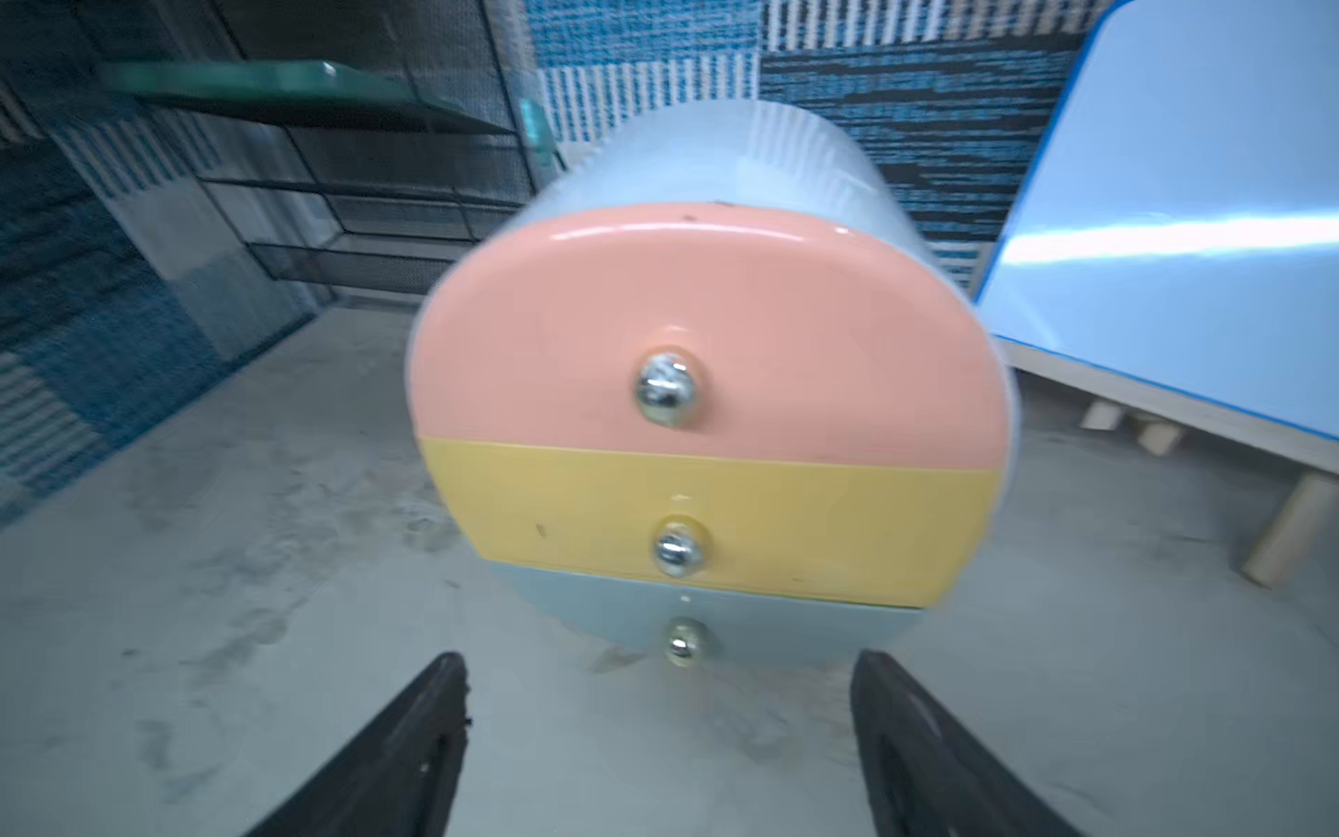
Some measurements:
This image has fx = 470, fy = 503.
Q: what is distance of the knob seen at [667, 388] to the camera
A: 12.6 cm
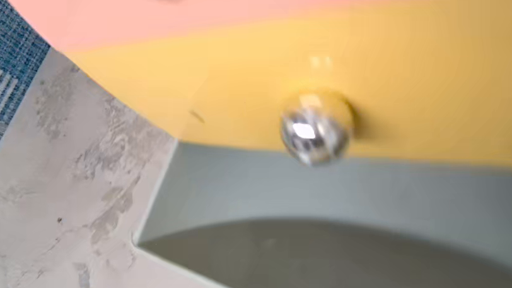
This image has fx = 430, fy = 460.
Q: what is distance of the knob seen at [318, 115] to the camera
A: 11.1 cm
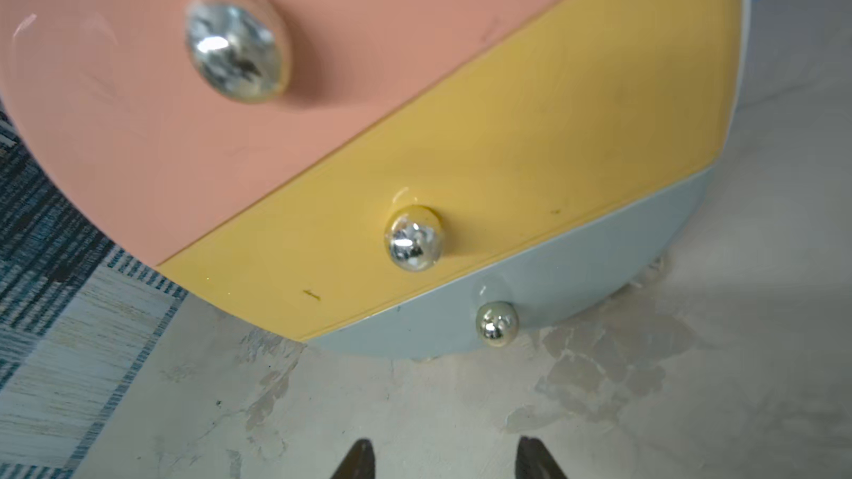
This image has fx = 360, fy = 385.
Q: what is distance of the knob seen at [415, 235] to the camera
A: 11.2 cm
